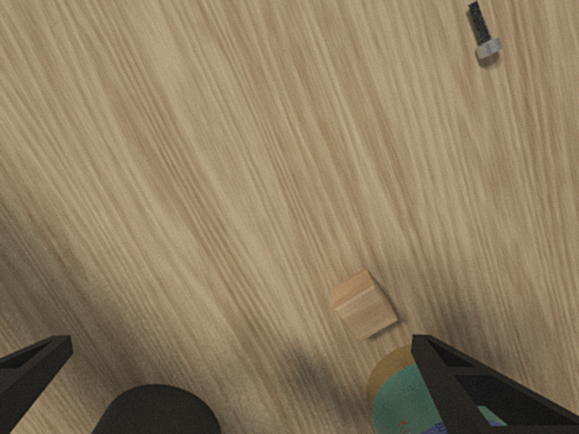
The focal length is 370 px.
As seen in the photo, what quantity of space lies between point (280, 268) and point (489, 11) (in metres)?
0.145

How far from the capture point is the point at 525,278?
186 millimetres

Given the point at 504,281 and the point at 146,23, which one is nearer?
the point at 146,23

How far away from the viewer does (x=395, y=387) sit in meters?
0.176

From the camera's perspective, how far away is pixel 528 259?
0.600 feet

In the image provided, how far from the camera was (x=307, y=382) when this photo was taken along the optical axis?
202mm

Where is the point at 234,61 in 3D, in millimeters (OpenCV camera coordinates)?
(-24, -67, 159)

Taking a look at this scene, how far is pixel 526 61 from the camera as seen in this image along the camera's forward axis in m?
0.159

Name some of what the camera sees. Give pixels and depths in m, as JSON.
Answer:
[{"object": "bolt", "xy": [484, 33], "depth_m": 0.150}, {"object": "block", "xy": [362, 306], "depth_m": 0.166}]

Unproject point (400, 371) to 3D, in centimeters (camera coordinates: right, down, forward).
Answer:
(5.5, 7.6, 18.2)

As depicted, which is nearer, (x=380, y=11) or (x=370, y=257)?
(x=380, y=11)

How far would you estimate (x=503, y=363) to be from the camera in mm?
199

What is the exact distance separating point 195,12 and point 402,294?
0.529ft

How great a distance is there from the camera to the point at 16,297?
0.618 feet

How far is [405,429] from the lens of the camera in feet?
0.507

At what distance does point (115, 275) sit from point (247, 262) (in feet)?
0.219

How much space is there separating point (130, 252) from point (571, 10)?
0.732 feet
